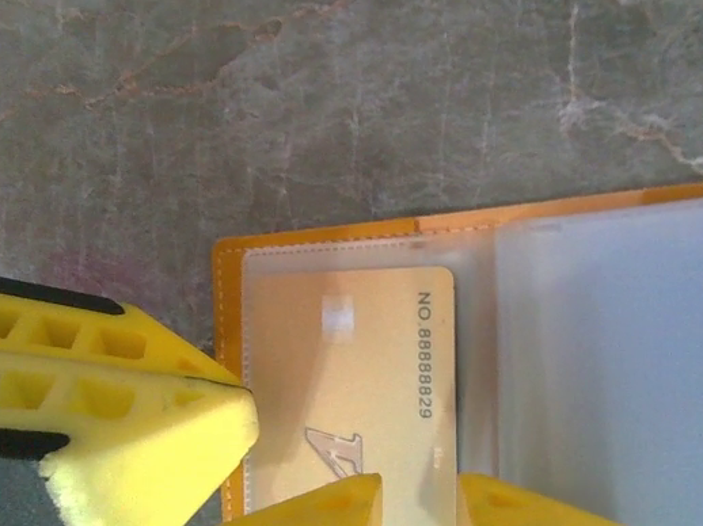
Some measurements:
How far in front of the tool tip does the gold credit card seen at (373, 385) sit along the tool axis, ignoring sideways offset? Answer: 2.4 cm.
